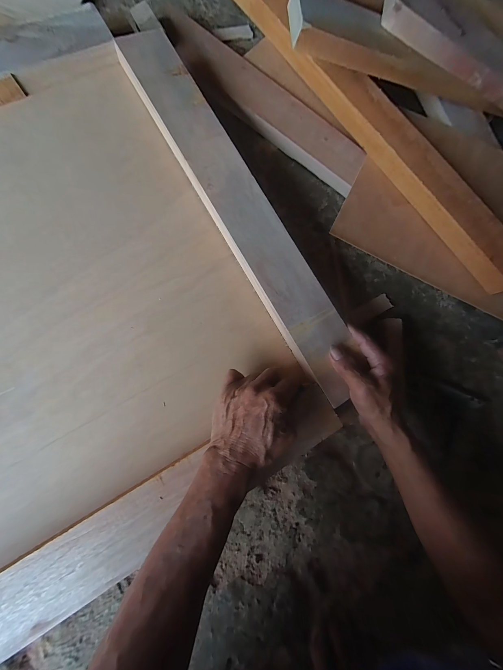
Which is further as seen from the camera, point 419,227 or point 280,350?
point 419,227

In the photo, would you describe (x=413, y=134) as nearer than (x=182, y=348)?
No

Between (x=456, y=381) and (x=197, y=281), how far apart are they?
48.7cm

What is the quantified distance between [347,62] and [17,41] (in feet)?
1.58

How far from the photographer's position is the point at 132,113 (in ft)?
1.34

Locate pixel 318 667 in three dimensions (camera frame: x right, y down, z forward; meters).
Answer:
(0.098, 0.483, 0.374)

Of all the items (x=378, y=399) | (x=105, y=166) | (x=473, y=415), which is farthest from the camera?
(x=473, y=415)

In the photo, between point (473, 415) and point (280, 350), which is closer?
point (280, 350)

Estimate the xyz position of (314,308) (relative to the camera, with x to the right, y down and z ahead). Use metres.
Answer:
(0.090, -0.037, 0.367)

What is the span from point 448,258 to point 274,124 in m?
0.39

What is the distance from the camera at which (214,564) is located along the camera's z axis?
246 millimetres

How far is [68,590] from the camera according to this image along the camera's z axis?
0.29m

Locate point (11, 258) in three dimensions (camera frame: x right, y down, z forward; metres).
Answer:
(-0.338, -0.108, 0.362)

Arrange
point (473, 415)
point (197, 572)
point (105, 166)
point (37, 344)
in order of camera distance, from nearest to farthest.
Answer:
point (197, 572) → point (37, 344) → point (105, 166) → point (473, 415)

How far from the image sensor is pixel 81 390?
354 millimetres

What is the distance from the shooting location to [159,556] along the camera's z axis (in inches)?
9.40

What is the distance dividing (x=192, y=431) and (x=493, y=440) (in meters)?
0.52

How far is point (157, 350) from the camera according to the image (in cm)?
37.4

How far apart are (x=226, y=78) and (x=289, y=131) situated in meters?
0.14

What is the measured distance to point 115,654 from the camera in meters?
0.19

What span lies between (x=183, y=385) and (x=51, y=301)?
0.725ft

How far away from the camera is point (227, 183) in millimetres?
376

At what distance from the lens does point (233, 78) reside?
460 millimetres
